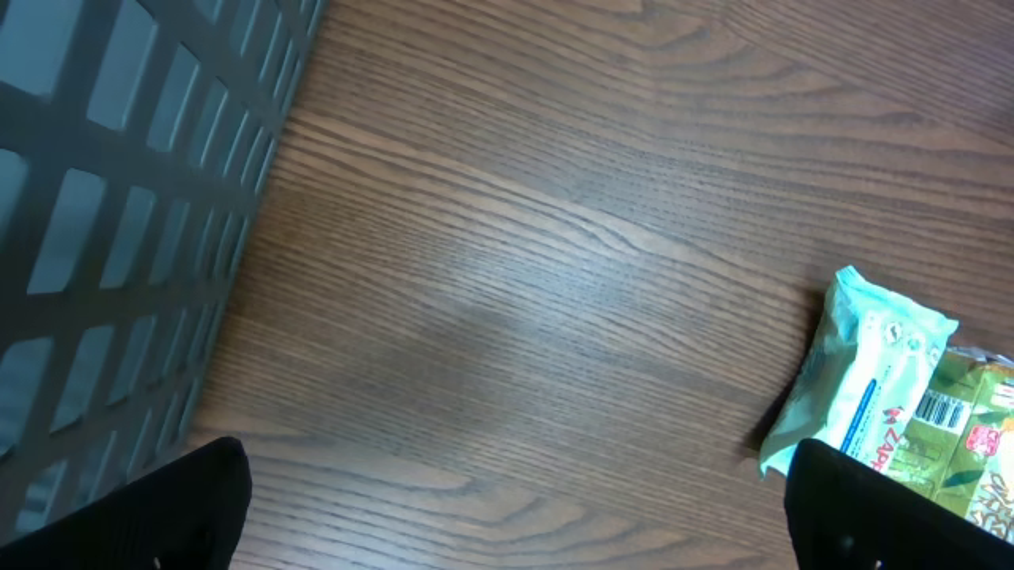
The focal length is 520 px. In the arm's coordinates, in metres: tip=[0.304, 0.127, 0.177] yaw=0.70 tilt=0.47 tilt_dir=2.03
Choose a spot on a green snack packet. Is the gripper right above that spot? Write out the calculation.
Green snack packet: pixel (953, 464)
Going straight down, the gripper lands at: (466, 347)
Offset right in the image ≈ 0.300 m
Offset up in the image ≈ -0.072 m
Image right, in the arm's axes = (cos(yaw), sin(yaw)) = (cos(0.70), sin(0.70)) = (0.765, 0.644)
Image up, in the arm's axes = (-sin(yaw), cos(yaw)) = (-0.644, 0.765)
Move = offset right · image right + offset up · image up = 0.300 · (0.765, 0.644) + (-0.072) · (-0.644, 0.765) = (0.276, 0.138) m
Target = tip + move = (0.304, 0.127) + (0.276, 0.138) = (0.580, 0.265) m
Distance to move = √(0.276² + 0.138²) = 0.309 m
Lined up (within 0.02 m)? 0.309 ≥ 0.02, so no
